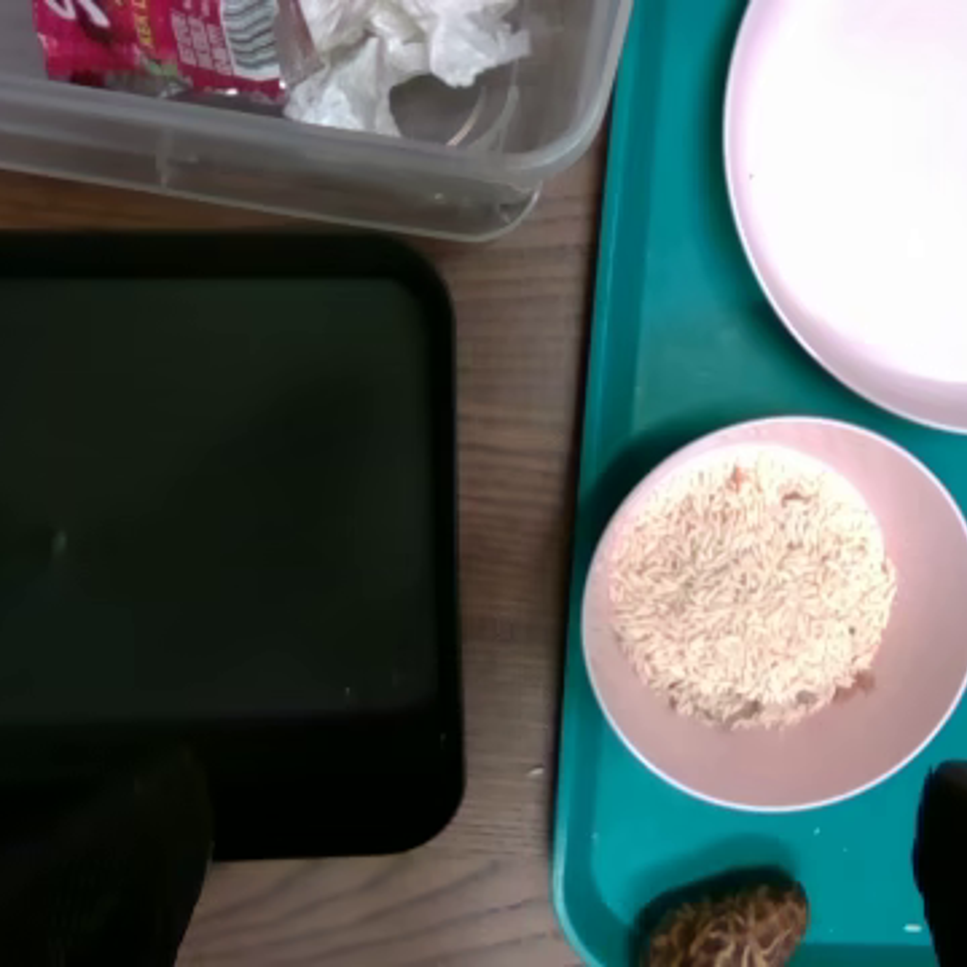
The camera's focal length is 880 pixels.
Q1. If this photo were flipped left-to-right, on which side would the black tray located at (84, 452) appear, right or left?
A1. right

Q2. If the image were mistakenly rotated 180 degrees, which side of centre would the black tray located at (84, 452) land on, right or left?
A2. right

